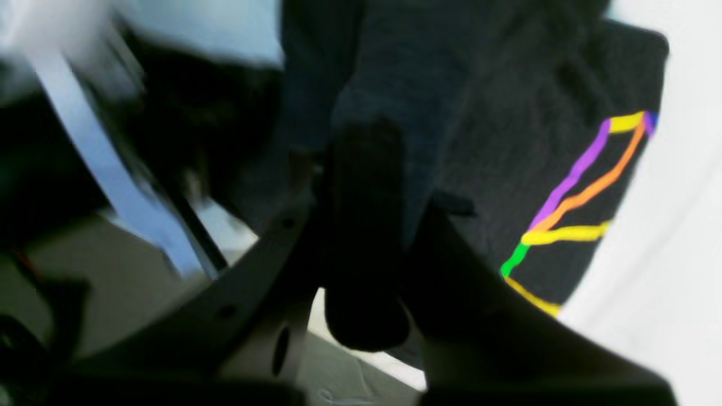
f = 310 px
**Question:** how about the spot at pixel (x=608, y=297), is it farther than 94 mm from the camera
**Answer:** yes

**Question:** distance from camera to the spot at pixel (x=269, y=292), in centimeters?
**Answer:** The depth is 6.1 cm.

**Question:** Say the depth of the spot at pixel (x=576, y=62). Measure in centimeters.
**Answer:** Approximately 16.2 cm.

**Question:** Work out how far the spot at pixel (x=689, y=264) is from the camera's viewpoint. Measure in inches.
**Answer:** Somewhere near 7.8 in.

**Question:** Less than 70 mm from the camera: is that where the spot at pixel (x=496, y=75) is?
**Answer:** no

